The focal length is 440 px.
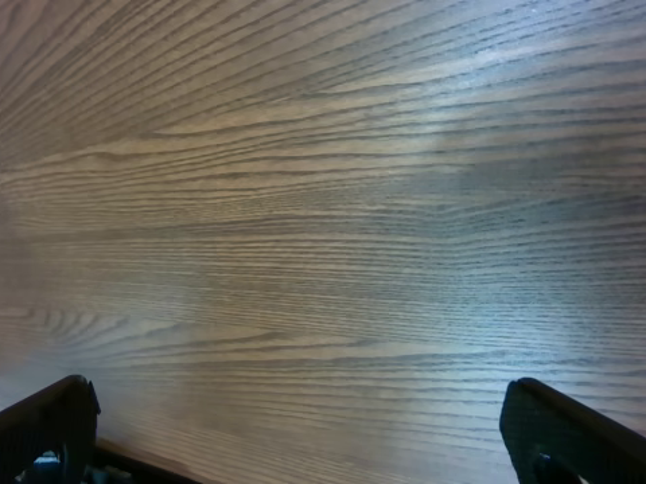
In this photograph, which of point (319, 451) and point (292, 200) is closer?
point (292, 200)

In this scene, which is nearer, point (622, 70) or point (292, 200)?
point (622, 70)

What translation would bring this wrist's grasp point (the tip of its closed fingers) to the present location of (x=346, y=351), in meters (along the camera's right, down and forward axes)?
(0.022, 0.043, 0.216)

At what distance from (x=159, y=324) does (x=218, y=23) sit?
26.6cm

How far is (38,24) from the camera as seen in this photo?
0.326m

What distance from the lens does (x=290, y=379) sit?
1.138 ft

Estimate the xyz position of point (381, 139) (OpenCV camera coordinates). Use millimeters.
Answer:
(32, -57, 244)

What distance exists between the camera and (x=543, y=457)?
0.084 metres

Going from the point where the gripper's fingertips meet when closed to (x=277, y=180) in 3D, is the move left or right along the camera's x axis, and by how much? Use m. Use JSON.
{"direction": "left", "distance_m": 0.024}

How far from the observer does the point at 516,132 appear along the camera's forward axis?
0.704 feet

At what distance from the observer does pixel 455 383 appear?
0.282 metres

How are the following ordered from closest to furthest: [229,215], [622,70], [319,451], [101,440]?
1. [622,70]
2. [229,215]
3. [319,451]
4. [101,440]

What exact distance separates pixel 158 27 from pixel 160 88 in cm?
3.8

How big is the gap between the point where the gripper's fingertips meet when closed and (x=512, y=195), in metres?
0.176

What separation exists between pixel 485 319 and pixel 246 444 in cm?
26.5

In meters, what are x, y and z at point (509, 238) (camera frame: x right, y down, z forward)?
(0.097, -0.002, 0.234)

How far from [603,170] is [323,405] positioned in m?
0.245

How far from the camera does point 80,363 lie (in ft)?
1.620

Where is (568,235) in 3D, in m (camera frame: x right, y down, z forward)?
(0.121, -0.003, 0.222)

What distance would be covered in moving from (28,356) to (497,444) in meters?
0.569

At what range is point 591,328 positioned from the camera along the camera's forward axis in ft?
0.766

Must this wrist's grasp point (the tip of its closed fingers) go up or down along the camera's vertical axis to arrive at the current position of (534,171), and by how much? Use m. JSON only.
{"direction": "up", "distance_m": 0.069}

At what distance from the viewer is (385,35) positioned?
22.4 centimetres

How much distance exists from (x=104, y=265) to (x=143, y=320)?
0.210ft

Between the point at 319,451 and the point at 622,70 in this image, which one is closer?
the point at 622,70

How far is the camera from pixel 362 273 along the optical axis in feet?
0.924

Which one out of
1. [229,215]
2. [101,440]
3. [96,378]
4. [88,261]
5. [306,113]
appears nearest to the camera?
[306,113]
